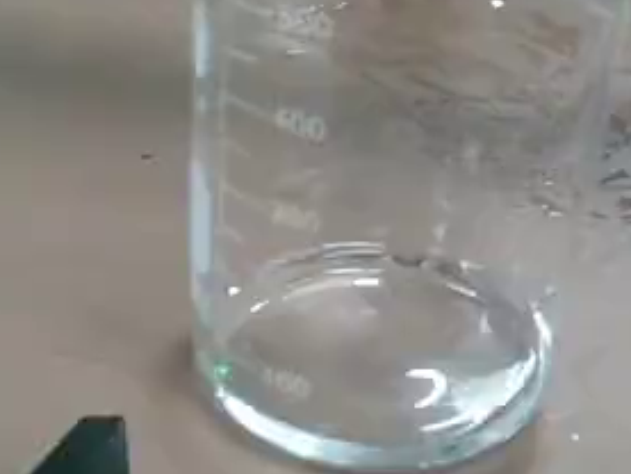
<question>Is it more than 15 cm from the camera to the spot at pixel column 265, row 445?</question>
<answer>yes</answer>
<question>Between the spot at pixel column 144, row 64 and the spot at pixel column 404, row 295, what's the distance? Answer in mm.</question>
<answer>261 mm</answer>
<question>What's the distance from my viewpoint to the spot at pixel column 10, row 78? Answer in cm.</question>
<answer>38.4 cm</answer>
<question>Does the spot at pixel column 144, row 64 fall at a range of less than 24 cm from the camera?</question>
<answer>no</answer>
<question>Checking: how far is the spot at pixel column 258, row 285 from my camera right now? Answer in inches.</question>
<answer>7.5 in</answer>
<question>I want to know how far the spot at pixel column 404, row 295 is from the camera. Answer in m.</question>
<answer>0.185 m</answer>
